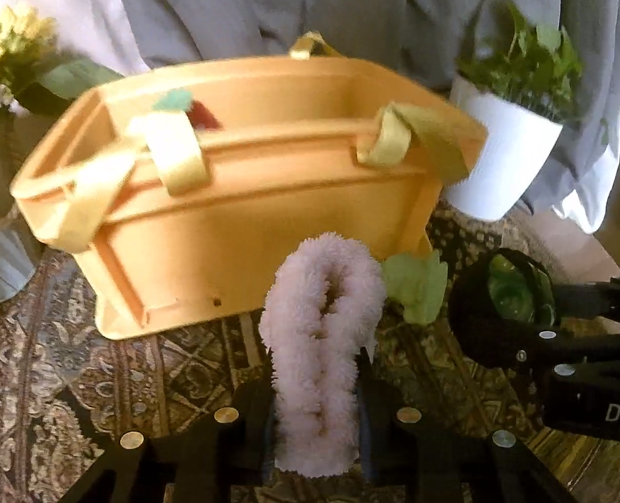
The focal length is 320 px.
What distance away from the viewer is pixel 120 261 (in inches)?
6.83

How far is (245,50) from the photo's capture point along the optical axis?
0.960 feet

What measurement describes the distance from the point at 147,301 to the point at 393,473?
0.203 m

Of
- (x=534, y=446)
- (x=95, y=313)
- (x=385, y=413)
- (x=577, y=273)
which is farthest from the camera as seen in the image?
(x=577, y=273)

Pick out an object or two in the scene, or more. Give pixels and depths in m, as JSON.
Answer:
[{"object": "orange basket", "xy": [227, 214], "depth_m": 0.177}, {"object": "pale green soft toy", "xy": [415, 286], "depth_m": 0.221}, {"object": "round patterned rug", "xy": [78, 389], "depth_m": 0.173}, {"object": "pink fluffy rolled cloth", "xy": [320, 364], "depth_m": 0.098}, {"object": "white potted plant", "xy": [500, 157], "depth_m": 0.285}]

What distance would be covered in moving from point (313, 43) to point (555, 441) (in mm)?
428

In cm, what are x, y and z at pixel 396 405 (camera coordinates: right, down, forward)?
(2.5, 4.4, 8.2)

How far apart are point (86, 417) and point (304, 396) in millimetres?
188

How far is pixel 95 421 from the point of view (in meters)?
0.160

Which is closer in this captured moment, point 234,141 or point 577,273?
point 234,141

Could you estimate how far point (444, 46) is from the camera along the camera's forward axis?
34.4cm

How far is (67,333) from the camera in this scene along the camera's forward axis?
203 mm

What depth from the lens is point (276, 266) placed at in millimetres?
228

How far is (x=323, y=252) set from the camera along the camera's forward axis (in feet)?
0.392

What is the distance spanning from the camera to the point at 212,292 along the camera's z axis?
8.81 inches

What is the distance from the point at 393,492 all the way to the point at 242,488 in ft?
0.308

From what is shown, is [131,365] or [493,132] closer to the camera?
[131,365]

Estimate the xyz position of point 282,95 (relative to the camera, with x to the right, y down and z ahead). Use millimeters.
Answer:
(-28, -158, 293)
